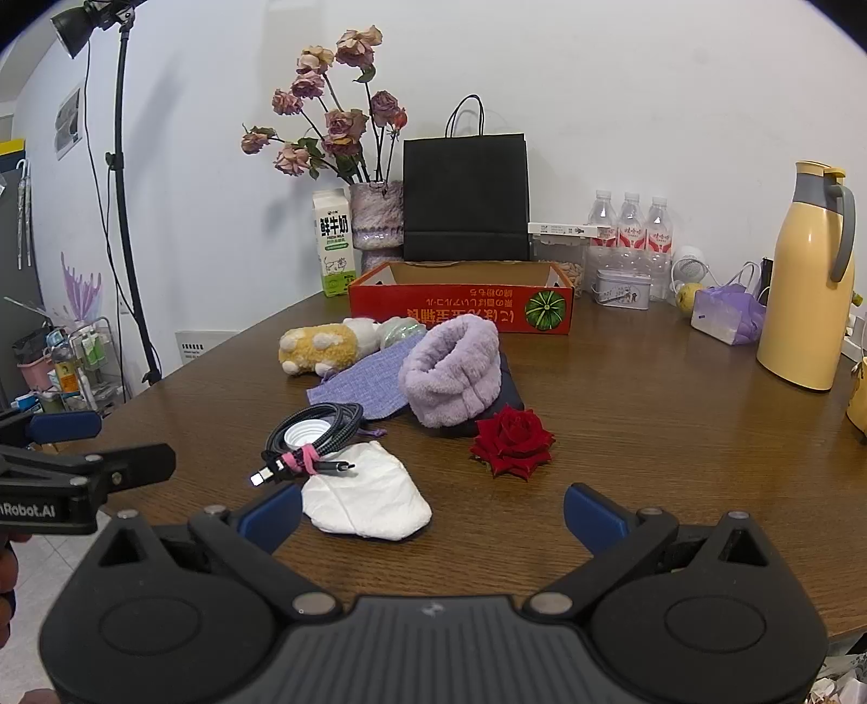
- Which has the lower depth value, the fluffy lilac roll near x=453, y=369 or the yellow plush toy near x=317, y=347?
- The fluffy lilac roll is nearer.
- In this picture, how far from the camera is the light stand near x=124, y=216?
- 67.8 cm or so.
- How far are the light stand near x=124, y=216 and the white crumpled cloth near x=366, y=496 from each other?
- Approximately 94.1 cm.
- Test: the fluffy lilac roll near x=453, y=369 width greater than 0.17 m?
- No
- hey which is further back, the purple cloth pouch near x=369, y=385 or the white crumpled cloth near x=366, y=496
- The purple cloth pouch, by depth.
